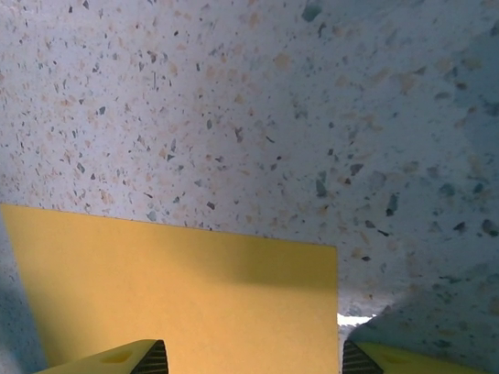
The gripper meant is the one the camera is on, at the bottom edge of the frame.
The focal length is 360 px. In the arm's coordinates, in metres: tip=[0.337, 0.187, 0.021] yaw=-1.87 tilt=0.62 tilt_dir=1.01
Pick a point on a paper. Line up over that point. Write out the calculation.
Paper: at (241, 307)
Where the gripper would land: (280, 332)
Offset right in the picture ≈ -0.014 m
Offset up in the picture ≈ 0.003 m
Picture right, in the arm's axes = (cos(yaw), sin(yaw)) = (cos(-1.87), sin(-1.87)) = (-0.295, -0.956)
Picture up, in the arm's axes = (-sin(yaw), cos(yaw)) = (0.956, -0.295)
Move = offset right × picture right + offset up × picture up = -0.014 × (-0.295, -0.956) + 0.003 × (0.956, -0.295) = (0.007, 0.012) m
Target = tip + move = (0.337, 0.187) + (0.007, 0.012) = (0.344, 0.199) m
Distance to move = √(0.007² + 0.012²) = 0.014 m
Lined up to begin with (within 0.02 m)? 0.014 < 0.02, so yes
